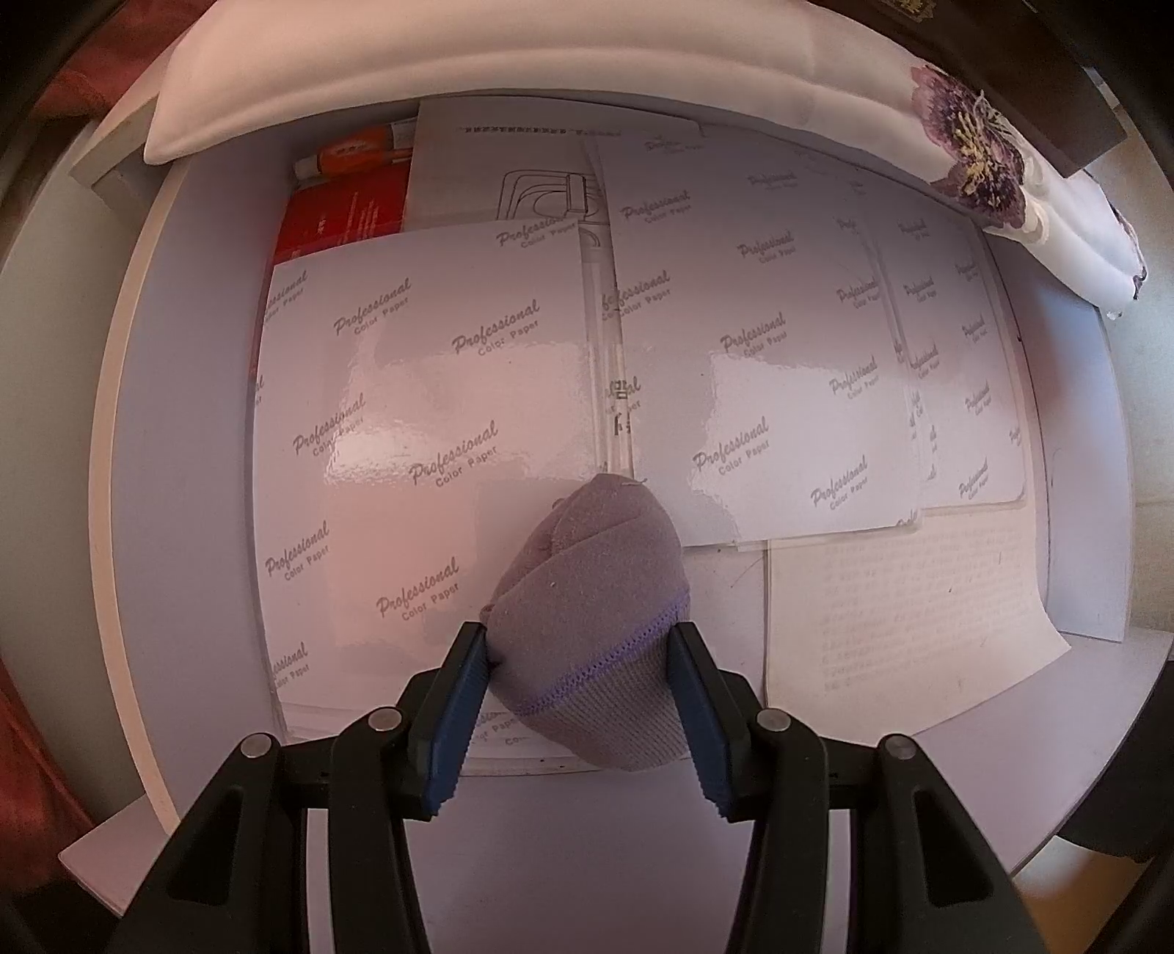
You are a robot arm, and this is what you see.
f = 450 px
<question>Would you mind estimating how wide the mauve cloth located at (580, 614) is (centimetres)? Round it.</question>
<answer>roughly 5 cm</answer>
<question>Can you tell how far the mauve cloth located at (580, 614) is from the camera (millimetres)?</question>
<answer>Its depth is about 112 mm.</answer>
